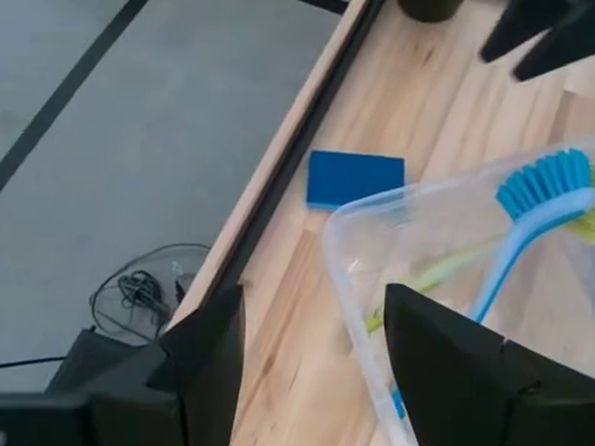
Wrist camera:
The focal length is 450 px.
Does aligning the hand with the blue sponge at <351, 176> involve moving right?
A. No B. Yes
B.
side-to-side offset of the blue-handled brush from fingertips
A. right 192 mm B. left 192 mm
A.
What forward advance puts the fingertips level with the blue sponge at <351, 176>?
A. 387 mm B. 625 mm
A.
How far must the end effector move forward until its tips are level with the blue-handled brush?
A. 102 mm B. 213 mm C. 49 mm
B.
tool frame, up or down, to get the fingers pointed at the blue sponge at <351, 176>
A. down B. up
A.
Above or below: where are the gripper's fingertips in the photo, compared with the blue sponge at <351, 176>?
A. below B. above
A.
